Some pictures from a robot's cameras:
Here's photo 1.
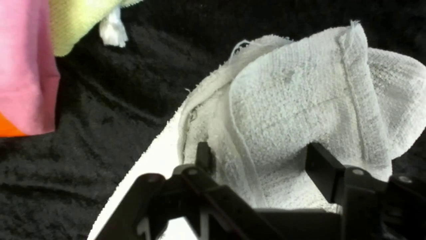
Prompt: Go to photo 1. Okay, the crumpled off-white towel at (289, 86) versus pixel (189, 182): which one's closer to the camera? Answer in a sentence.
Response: I'd say pixel (189, 182).

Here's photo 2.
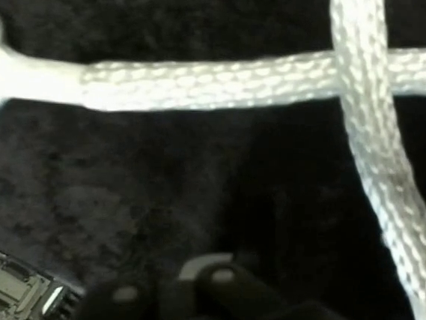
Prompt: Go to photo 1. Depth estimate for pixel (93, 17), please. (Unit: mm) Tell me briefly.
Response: Roughly 144 mm from the viewpoint.

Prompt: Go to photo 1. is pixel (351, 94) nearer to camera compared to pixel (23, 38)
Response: No.

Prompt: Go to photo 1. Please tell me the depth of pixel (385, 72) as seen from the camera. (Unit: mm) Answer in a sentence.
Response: I'd say 157 mm.

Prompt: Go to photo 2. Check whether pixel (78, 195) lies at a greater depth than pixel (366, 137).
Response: Yes.

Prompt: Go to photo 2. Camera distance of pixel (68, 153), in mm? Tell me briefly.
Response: Around 181 mm.

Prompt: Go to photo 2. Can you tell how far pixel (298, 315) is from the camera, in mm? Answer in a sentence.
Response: It's 94 mm away.

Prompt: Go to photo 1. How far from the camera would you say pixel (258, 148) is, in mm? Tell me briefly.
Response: About 154 mm.

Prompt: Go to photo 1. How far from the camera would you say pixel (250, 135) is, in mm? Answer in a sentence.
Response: The camera is 152 mm from pixel (250, 135).

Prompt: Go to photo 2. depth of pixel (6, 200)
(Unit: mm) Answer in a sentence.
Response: I'd estimate 190 mm.

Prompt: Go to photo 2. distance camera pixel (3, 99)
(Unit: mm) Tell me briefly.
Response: 169 mm, roughly.

